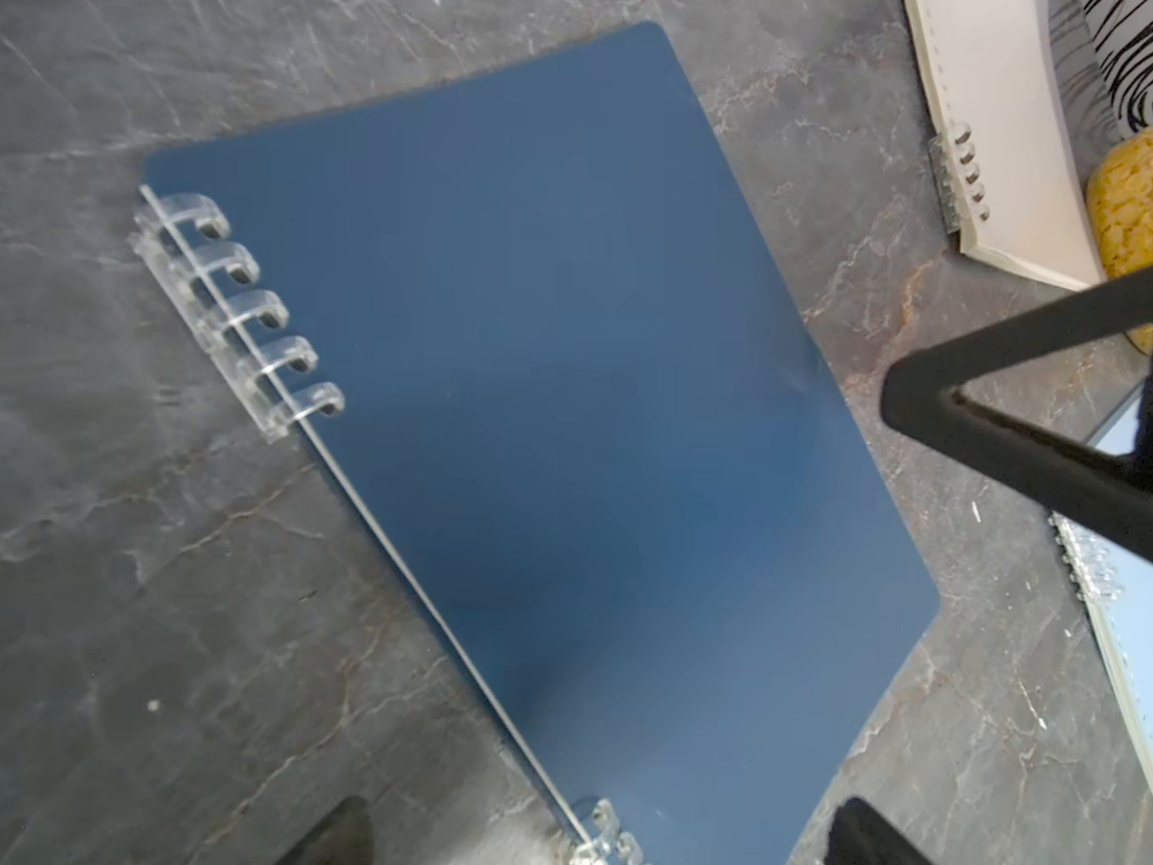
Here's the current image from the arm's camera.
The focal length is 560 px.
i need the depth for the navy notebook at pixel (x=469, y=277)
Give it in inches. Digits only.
5.5
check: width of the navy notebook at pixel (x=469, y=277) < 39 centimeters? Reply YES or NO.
YES
